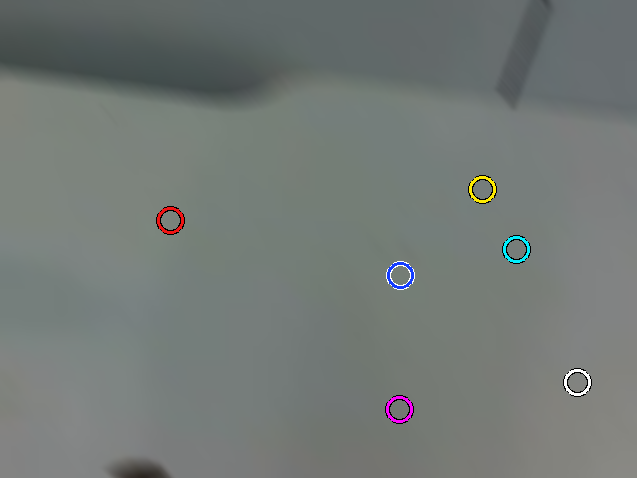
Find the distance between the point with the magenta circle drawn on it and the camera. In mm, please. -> about 519 mm
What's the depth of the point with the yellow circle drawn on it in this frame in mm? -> about 599 mm
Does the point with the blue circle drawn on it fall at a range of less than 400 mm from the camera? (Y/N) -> N
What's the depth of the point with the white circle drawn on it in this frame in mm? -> about 536 mm
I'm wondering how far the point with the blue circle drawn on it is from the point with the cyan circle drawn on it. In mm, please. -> about 64 mm
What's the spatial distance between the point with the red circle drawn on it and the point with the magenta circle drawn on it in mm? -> about 155 mm
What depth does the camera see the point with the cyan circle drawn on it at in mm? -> about 579 mm
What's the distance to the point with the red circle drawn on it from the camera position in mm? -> about 569 mm
